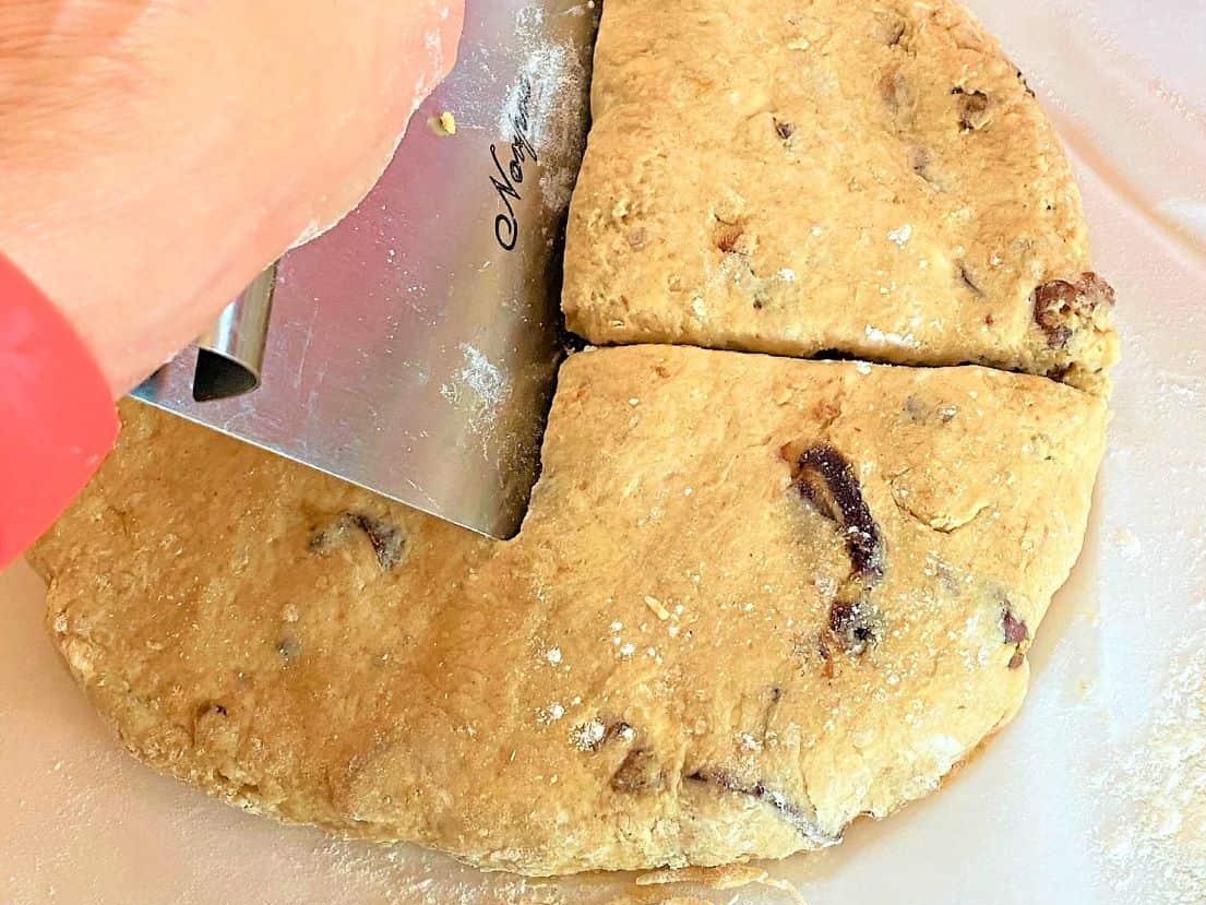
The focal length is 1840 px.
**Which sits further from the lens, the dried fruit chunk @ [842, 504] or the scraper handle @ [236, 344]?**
The dried fruit chunk.

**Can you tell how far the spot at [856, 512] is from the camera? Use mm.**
456 millimeters.

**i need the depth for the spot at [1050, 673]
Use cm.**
49.6 centimeters.

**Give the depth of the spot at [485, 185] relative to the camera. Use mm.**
471 millimeters.

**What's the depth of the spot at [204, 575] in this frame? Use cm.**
47.1 centimeters.

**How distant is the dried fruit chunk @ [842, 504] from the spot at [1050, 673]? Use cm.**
8.7 centimeters.

